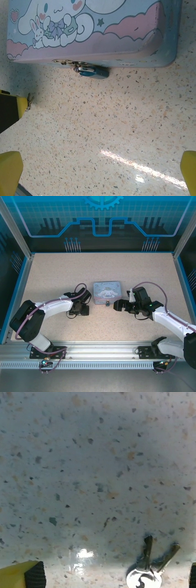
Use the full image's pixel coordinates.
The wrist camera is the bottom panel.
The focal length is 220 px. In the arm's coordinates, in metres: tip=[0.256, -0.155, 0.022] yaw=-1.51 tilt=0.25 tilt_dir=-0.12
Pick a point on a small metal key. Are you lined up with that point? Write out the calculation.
Small metal key: pixel (148, 567)
Where the gripper would land: (114, 557)
Offset right in the image ≈ 0.017 m
Offset up in the image ≈ -0.005 m
Image right, in the arm's axes = (cos(yaw), sin(yaw)) = (cos(-1.51), sin(-1.51)) = (0.061, -0.998)
Image up, in the arm's axes = (-sin(yaw), cos(yaw)) = (0.998, 0.061)
Move = offset right × image right + offset up × image up = 0.017 × (0.061, -0.998) + (-0.005) × (0.998, 0.061) = (-0.004, -0.017) m
Goal = tip + move = (0.256, -0.155) + (-0.004, -0.017) = (0.252, -0.172) m
Length of the move = √((-0.004)² + (-0.017)²) = 0.017 m
Lined up (within 0.02 m)? 0.017 < 0.02, so yes
